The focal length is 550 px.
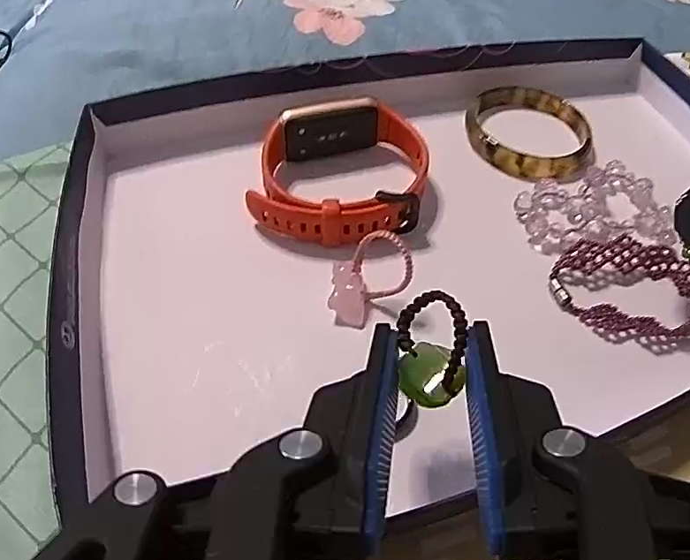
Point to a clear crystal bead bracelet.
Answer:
(587, 208)

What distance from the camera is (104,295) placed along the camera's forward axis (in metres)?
0.187

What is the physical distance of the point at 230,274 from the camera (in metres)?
0.193

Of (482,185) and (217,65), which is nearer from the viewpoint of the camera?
(482,185)

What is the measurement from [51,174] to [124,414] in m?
0.130

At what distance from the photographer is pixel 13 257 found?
7.73 inches

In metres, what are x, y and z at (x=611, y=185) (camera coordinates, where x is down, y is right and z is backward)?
(-0.040, 0.118, -0.219)

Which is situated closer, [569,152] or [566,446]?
[566,446]

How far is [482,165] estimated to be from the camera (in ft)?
0.747

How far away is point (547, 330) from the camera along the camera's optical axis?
177 mm

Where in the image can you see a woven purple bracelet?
[635,291]

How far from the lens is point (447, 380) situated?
123 mm

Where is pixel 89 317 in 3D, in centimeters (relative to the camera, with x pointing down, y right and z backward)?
(1.5, -8.7, -17.2)

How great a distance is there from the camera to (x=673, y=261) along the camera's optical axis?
0.186m

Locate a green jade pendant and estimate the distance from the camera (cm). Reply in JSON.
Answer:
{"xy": [432, 377], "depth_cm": 12.4}

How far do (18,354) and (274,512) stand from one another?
0.479 ft

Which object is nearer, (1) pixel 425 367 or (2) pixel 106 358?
(1) pixel 425 367

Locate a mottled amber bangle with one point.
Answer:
(529, 141)

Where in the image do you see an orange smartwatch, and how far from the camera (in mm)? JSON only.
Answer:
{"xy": [339, 181], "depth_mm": 221}

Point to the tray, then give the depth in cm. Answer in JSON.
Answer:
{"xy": [70, 269], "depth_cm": 16.5}

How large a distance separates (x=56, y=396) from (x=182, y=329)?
56 millimetres

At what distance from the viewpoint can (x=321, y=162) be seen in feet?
0.749

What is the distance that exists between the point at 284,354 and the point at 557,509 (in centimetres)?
11.5
